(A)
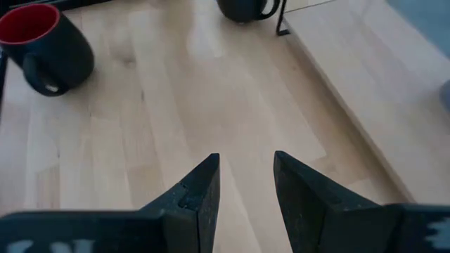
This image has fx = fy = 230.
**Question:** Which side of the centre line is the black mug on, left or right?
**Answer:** Left

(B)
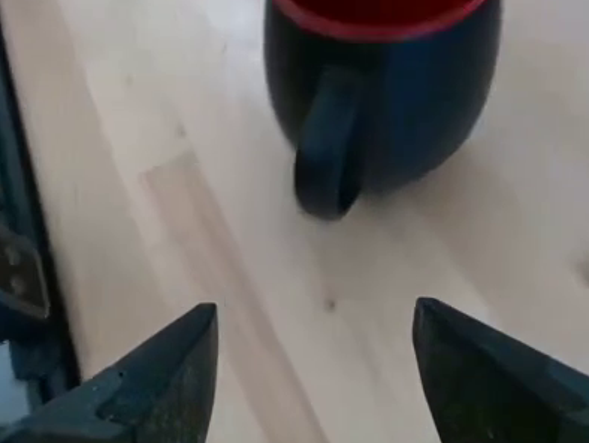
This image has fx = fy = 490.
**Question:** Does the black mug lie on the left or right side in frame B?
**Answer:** Right

